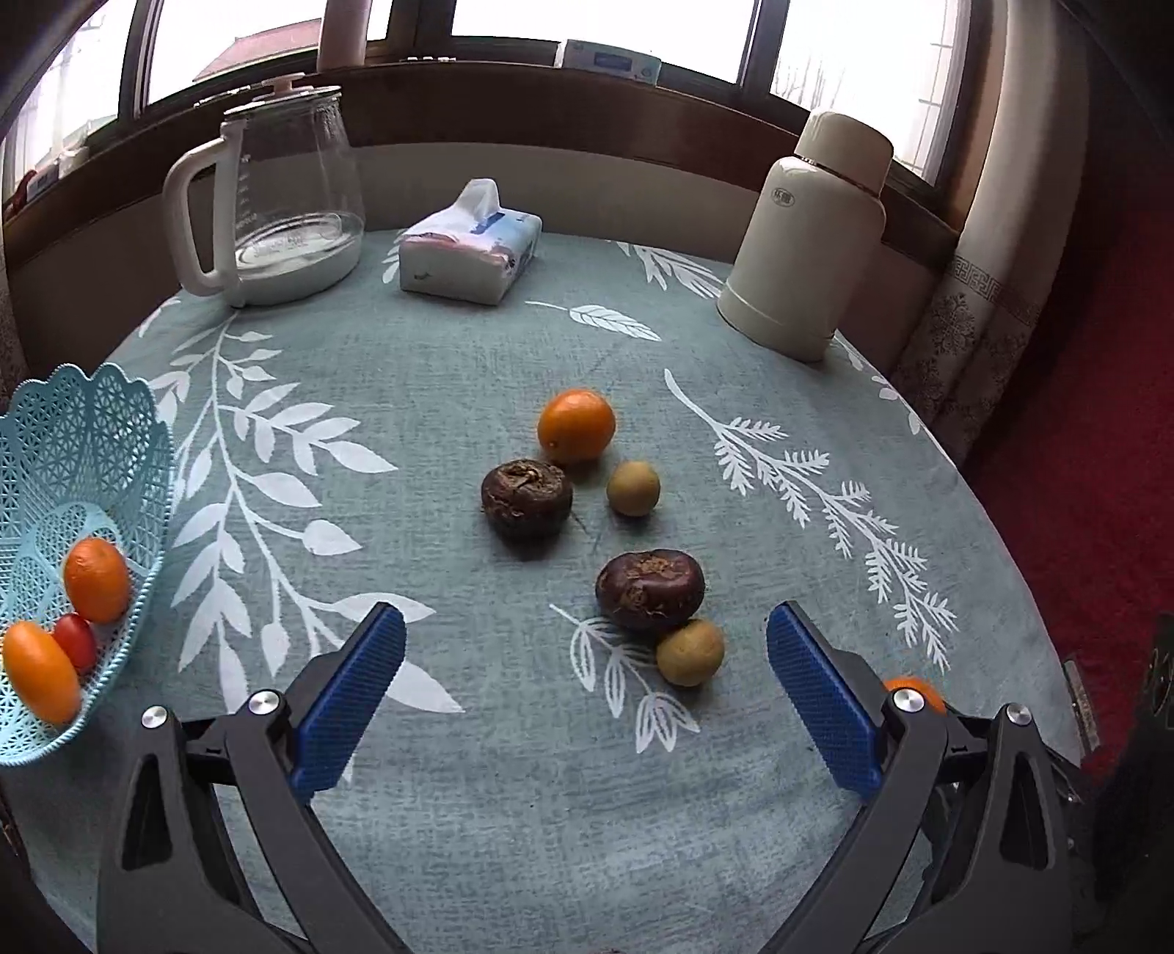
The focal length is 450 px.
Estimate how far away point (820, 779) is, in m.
0.141
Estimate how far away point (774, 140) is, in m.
0.474
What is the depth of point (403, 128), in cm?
39.6
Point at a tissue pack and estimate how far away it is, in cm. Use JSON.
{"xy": [470, 249], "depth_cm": 30.9}
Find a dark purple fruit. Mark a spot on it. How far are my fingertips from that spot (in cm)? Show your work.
Where the fingertips would meet: at (582, 599), depth ≈ 13.1 cm
Dark purple fruit: at (650, 591), depth ≈ 16.2 cm
Ahead = object depth - fingertip depth = 16.2 - 13.1 = 3.1 cm
Right of the fingertips ≈ 2.5 cm
Down from the fingertips ≈ 0.5 cm
Distance = sqrt(ahead^2 + right^2 + down^2) = sqrt(3.1^2 + 2.5^2 + 0.5^2) = 4.0 cm
